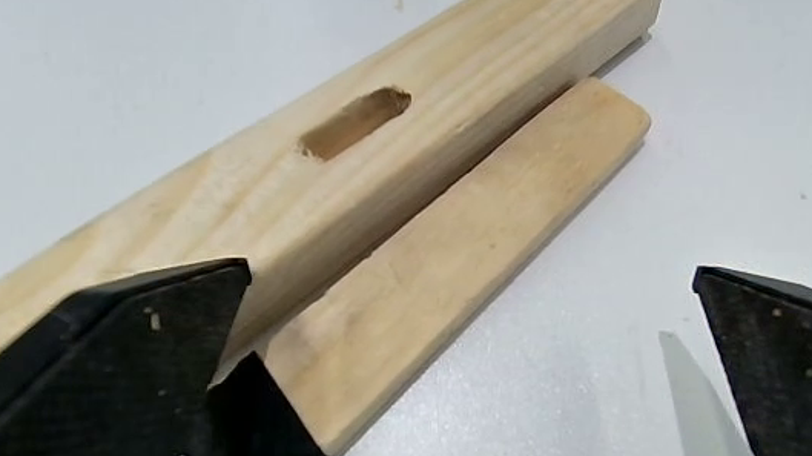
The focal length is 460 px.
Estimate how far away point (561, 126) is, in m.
0.136
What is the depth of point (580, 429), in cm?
10.9
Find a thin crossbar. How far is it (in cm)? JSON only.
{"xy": [462, 257], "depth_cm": 11.4}
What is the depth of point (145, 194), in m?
0.105
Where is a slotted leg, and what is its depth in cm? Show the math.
Pixel: (356, 134)
Endpoints: (287, 106), (371, 244)
Span in the image = sqrt((371 - 287)^2 + (244 - 106)^2) = 162 px
Physical span ≈ 4.1 cm
Distance = focal length * physical span / span in the image = 460 * 4.1 / 162 = 11.6 cm
